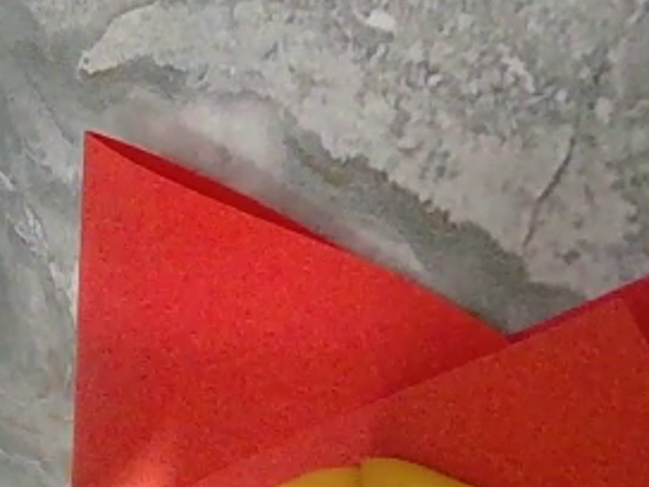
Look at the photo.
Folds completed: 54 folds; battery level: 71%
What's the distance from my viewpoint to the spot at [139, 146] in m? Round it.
0.12
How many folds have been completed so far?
54 folds
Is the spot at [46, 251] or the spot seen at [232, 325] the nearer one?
spot seen at [232, 325]
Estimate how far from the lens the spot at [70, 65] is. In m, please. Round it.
0.12
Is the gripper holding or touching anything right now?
It's hard to tell, because only the top of something yellow shows at the bottom edge, in front of the folded item.
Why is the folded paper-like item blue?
It isn't blue; the folded item is red.
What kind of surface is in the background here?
It is a mottled grey, stone-like surface with pale patches and darker veins.
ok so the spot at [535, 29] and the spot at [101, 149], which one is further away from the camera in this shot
spot at [101, 149]
